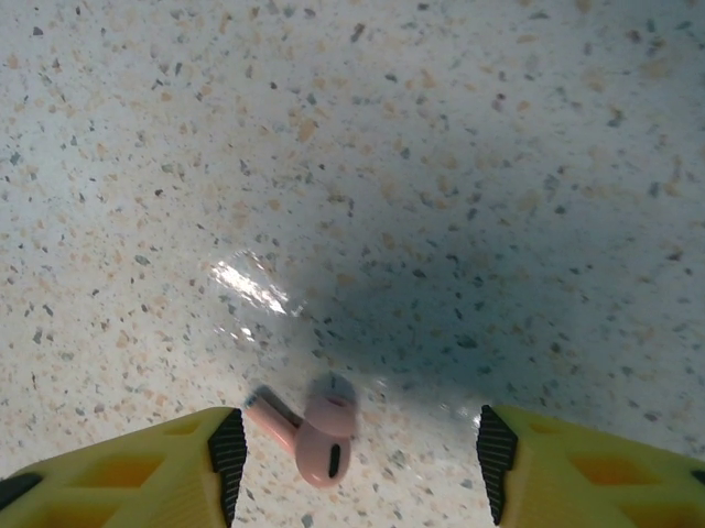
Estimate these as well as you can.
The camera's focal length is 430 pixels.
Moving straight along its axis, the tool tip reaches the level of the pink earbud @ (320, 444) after 0.008 metres.
